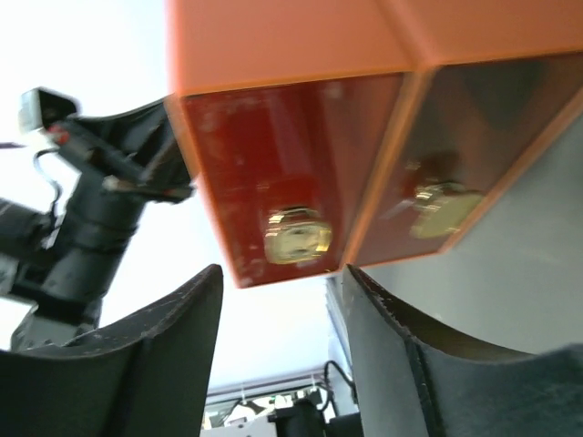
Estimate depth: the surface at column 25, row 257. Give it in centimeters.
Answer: 27.4 cm.
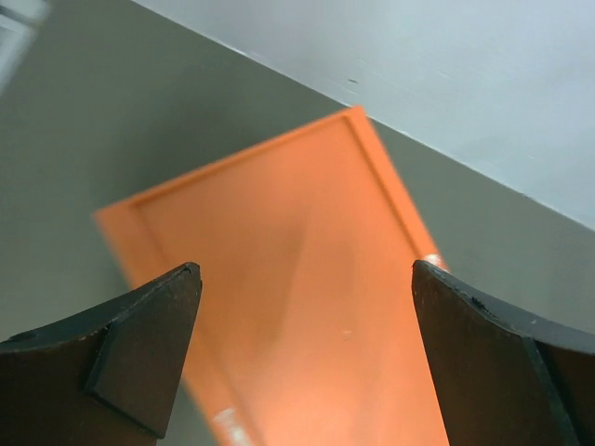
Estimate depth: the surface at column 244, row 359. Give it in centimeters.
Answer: 18.0 cm.
